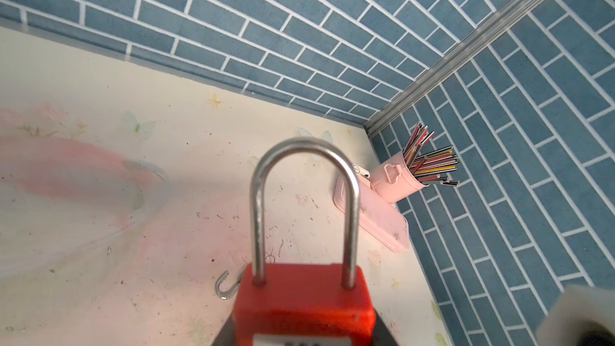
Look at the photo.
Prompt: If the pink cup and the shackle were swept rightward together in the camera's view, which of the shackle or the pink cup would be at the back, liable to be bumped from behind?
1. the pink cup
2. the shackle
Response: 2. the shackle

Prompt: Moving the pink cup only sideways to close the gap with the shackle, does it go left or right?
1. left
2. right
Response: 1. left

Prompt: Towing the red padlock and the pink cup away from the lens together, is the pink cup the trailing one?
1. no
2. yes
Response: 1. no

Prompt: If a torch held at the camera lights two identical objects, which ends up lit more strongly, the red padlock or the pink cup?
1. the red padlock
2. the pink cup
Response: 1. the red padlock

